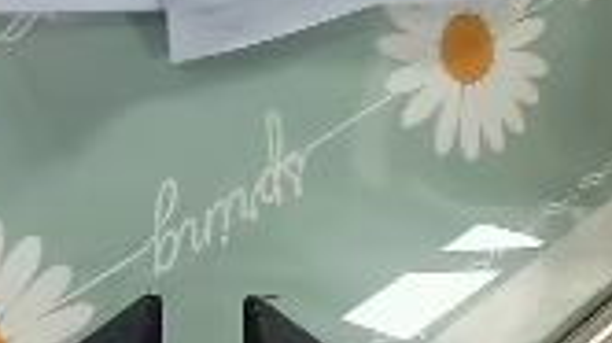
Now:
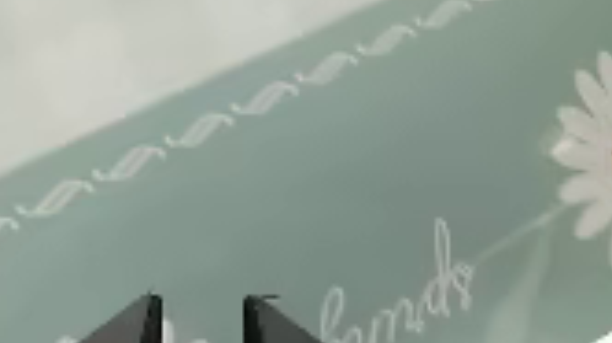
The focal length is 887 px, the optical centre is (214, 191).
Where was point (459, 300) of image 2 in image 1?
[292, 188]
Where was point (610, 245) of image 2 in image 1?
[435, 131]
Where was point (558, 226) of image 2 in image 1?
[386, 115]
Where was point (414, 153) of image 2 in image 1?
[244, 44]
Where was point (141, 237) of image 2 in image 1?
out of view
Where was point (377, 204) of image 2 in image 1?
[208, 96]
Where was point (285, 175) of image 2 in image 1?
[113, 67]
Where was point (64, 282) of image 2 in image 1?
out of view
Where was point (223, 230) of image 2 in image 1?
[49, 125]
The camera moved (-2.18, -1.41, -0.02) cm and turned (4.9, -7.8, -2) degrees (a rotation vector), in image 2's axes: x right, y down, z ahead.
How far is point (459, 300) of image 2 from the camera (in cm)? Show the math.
Same point in image 1: (292, 188)
Lens distortion: small
Without the rotation = (292, 188) rotated by (-4.9, 7.8, 2) degrees = (415, 270)
Disparity in x = 415 - 459 = -44 px
Pixels from centre = 415 - 214 = 201 px
Depth = (focal length · move right - pixels from centre · move ahead) / disparity = (887 · (-2.18) - 201 · (-0.02)) / (-44) = (-1933.66 - (-4.02)) / (-44) = -1929.64 / (-44) = 43.9 cm
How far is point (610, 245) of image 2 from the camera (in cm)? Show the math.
Same point in image 1: (435, 131)
Lens distortion: small
Without the rotation = (435, 131) rotated by (-4.9, 7.8, 2) degrees = (569, 216)
Disparity in x = 569 - 610 = -41 px
Pixels from centre = 569 - 214 = 355 px
Depth = (focal length · move right - pixels from centre · move ahead) / disparity = (887 · (-2.18) - 355 · (-0.02)) / (-41) = (-1933.66 - (-7.1)) / (-41) = -1926.56 / (-41) = 47.0 cm
